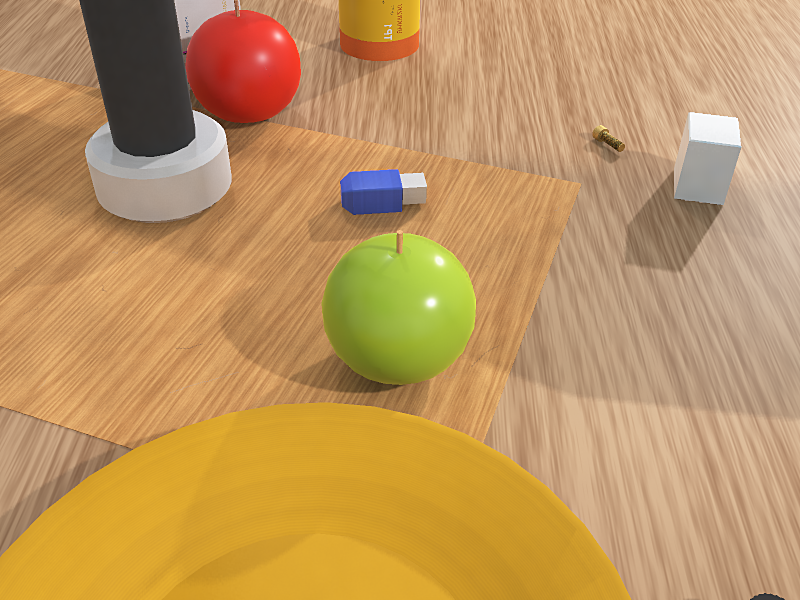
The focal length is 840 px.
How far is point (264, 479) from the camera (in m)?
0.32
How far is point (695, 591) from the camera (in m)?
0.30
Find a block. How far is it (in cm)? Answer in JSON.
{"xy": [706, 158], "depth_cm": 47.1}
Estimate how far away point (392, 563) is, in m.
0.30
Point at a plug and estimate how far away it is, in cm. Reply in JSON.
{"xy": [381, 191], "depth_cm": 46.7}
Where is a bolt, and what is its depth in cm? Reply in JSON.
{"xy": [607, 138], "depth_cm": 53.4}
